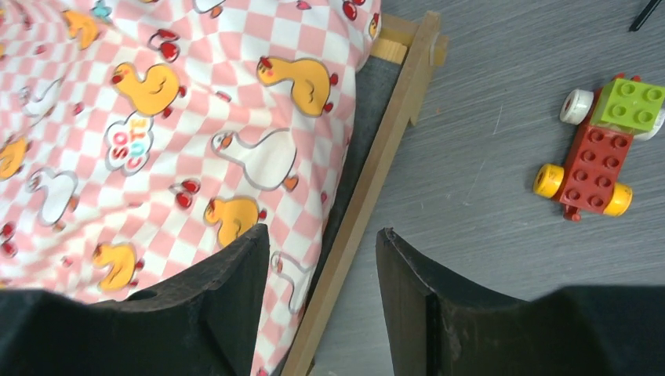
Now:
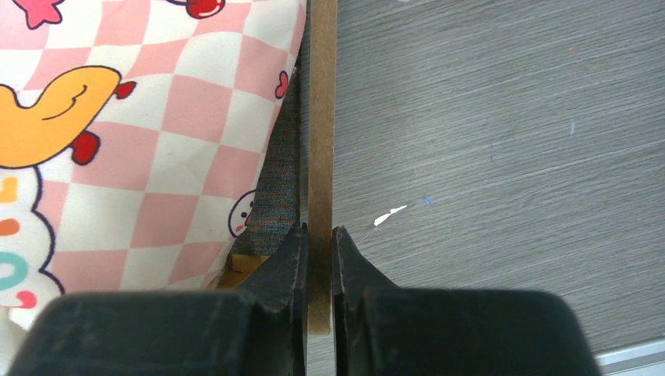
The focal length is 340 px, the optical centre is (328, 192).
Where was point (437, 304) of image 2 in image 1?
on the gripper
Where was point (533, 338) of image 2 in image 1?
on the gripper
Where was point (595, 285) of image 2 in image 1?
out of view
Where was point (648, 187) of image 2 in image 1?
out of view
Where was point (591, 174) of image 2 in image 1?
out of view
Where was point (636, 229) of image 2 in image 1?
out of view
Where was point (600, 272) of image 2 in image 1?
out of view
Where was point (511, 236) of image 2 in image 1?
out of view
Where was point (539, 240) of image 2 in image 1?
out of view
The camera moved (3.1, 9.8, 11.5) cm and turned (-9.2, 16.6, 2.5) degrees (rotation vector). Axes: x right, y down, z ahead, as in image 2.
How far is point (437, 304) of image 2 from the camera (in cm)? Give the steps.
Match in image 1: it moves with the camera, so can't triangulate
Depth ≈ 3.4 cm
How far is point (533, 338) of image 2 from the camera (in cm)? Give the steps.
Match in image 1: it moves with the camera, so can't triangulate
Depth ≈ 3.2 cm
